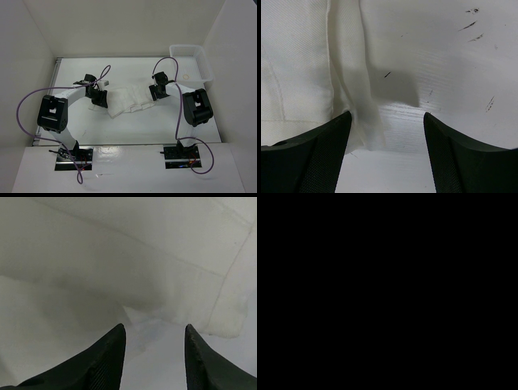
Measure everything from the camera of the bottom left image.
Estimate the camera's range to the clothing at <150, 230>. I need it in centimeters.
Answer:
About 15.8 centimeters
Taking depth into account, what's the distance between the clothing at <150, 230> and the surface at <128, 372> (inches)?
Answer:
About 4.0 inches
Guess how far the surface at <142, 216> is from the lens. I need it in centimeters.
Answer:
About 15.3 centimeters
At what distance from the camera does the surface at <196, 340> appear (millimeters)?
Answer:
About 113 millimeters
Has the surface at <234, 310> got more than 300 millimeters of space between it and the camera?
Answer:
No
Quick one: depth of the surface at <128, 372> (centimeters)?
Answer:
About 20.1 centimeters
